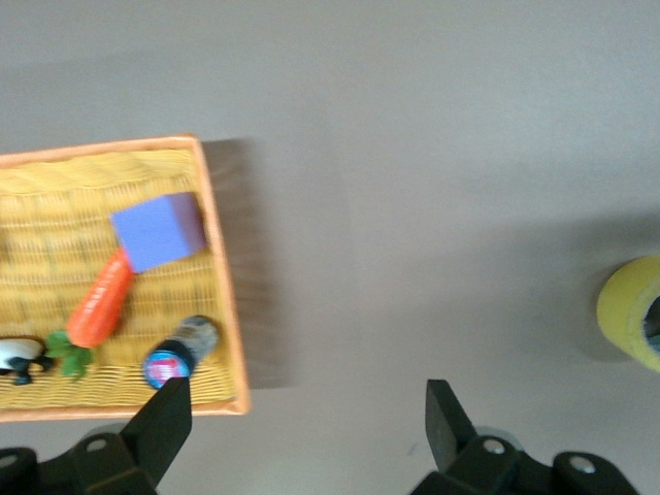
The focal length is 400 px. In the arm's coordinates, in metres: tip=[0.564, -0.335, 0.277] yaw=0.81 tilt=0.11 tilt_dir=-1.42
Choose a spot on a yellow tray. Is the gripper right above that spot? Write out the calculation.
Yellow tray: at (60, 195)
Going straight down, the gripper lands at: (341, 264)
Gap right in the picture ≈ -0.313 m
Gap up in the picture ≈ 0.082 m
Picture right, in the arm's axes = (cos(yaw), sin(yaw)) = (cos(0.81), sin(0.81)) = (0.689, 0.724)
Picture up, in the arm's axes = (-sin(yaw), cos(yaw)) = (-0.724, 0.689)
Move = gap right * picture right + gap up * picture up = -0.313 * (0.689, 0.724) + 0.082 * (-0.724, 0.689) = (-0.275, -0.170) m
New position = tip + move = (0.564, -0.335) + (-0.275, -0.170) = (0.289, -0.505) m
Distance to move = sqrt((-0.275)^2 + (-0.170)^2) = 0.323 m
Lined up (within 0.02 m)? 0.323 >= 0.02, so no
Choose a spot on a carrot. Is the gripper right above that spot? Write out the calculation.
Carrot: at (93, 322)
Going straight down, the gripper lands at: (341, 264)
Gap right in the picture ≈ -0.271 m
Gap up in the picture ≈ -0.056 m
Picture right, in the arm's axes = (cos(yaw), sin(yaw)) = (cos(0.81), sin(0.81)) = (0.689, 0.724)
Picture up, in the arm's axes = (-sin(yaw), cos(yaw)) = (-0.724, 0.689)
Move = gap right * picture right + gap up * picture up = -0.271 * (0.689, 0.724) + (-0.056) * (-0.724, 0.689) = (-0.146, -0.235) m
New position = tip + move = (0.564, -0.335) + (-0.146, -0.235) = (0.418, -0.570) m
Distance to move = sqrt((-0.146)^2 + (-0.235)^2) = 0.277 m
Lined up (within 0.02 m)? 0.277 >= 0.02, so no
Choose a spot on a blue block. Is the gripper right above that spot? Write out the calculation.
Blue block: at (159, 231)
Going straight down, the gripper lands at: (341, 264)
Gap right in the picture ≈ -0.167 m
Gap up in the picture ≈ 0.047 m
Picture right, in the arm's axes = (cos(yaw), sin(yaw)) = (cos(0.81), sin(0.81)) = (0.689, 0.724)
Picture up, in the arm's axes = (-sin(yaw), cos(yaw)) = (-0.724, 0.689)
Move = gap right * picture right + gap up * picture up = -0.167 * (0.689, 0.724) + 0.047 * (-0.724, 0.689) = (-0.149, -0.089) m
New position = tip + move = (0.564, -0.335) + (-0.149, -0.089) = (0.415, -0.424) m
Distance to move = sqrt((-0.149)^2 + (-0.089)^2) = 0.174 m
Lined up (within 0.02 m)? 0.174 >= 0.02, so no
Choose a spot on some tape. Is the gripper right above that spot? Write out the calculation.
Tape: at (629, 299)
Going straight down, the gripper lands at: (341, 264)
Gap right in the picture ≈ 0.277 m
Gap up in the picture ≈ -0.029 m
Picture right, in the arm's axes = (cos(yaw), sin(yaw)) = (cos(0.81), sin(0.81)) = (0.689, 0.724)
Picture up, in the arm's axes = (-sin(yaw), cos(yaw)) = (-0.724, 0.689)
Move = gap right * picture right + gap up * picture up = 0.277 * (0.689, 0.724) + (-0.029) * (-0.724, 0.689) = (0.212, 0.181) m
New position = tip + move = (0.564, -0.335) + (0.212, 0.181) = (0.776, -0.154) m
Distance to move = sqrt(0.212^2 + 0.181^2) = 0.279 m
Lined up (within 0.02 m)? 0.279 >= 0.02, so no
